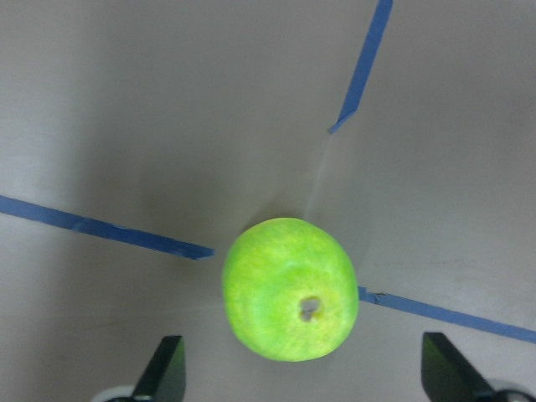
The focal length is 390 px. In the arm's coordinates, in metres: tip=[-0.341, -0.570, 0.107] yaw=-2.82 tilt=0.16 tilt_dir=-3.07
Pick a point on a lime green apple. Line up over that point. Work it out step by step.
Lime green apple: pixel (291, 297)
Spot straight below the gripper: (282, 301)
Offset right in the picture ≈ 0.005 m
Offset up in the picture ≈ 0.002 m
Picture right, in the arm's axes = (cos(yaw), sin(yaw)) = (cos(-2.82), sin(-2.82)) = (-0.949, -0.316)
Picture up, in the arm's axes = (-sin(yaw), cos(yaw)) = (0.316, -0.949)
Move = offset right × picture right + offset up × picture up = 0.005 × (-0.949, -0.316) + 0.002 × (0.316, -0.949) = (-0.004, -0.003) m
Goal = tip + move = (-0.341, -0.570) + (-0.004, -0.003) = (-0.345, -0.573) m
Distance to move = √((-0.004)² + (-0.003)²) = 0.005 m
Already lined up (within 0.02 m)? 0.005 < 0.02, so yes
